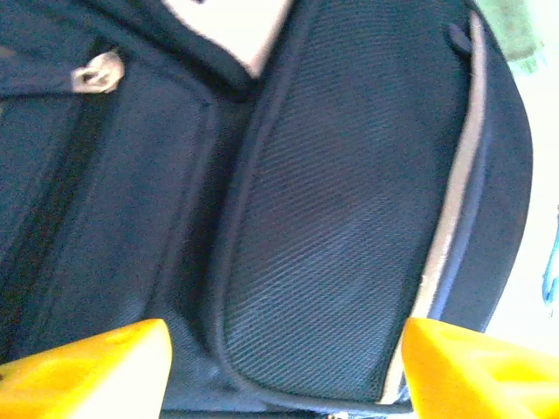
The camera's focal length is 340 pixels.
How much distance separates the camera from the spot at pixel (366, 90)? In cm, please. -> About 16.0 centimetres.
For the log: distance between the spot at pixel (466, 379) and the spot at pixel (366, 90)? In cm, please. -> The distance is about 13.1 centimetres.
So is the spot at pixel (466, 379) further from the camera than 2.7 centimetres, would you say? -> yes
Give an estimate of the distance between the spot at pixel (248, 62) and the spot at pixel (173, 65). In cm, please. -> I'd say 3.2 centimetres.
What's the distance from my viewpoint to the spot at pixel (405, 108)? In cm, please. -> It's 17.6 centimetres away.
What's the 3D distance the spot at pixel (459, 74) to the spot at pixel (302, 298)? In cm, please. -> The distance is about 17.2 centimetres.
